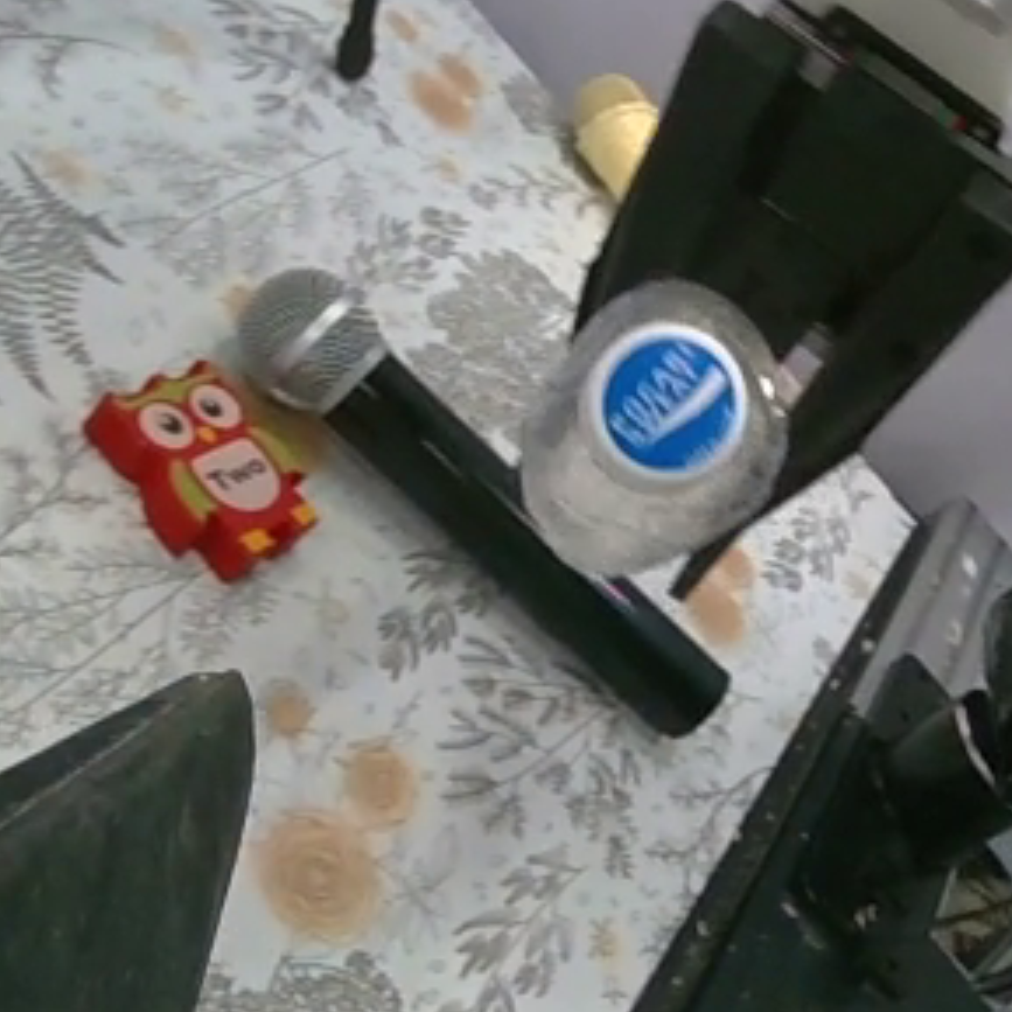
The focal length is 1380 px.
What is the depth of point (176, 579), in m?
0.43
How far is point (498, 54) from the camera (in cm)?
78.8
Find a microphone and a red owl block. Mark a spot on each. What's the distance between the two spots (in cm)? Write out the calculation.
Microphone: pixel (309, 337), depth ≈ 47.6 cm
Red owl block: pixel (215, 477), depth ≈ 44.2 cm
Gap in the image plane ≈ 5.5 cm
Depth gap = 47.6 − 44.2 = 3.4 cm
Total distance = √(gap in the image plane² + depth gap²) = √(5.5² + 3.4²) = 6.5 cm
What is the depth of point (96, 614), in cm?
40.6
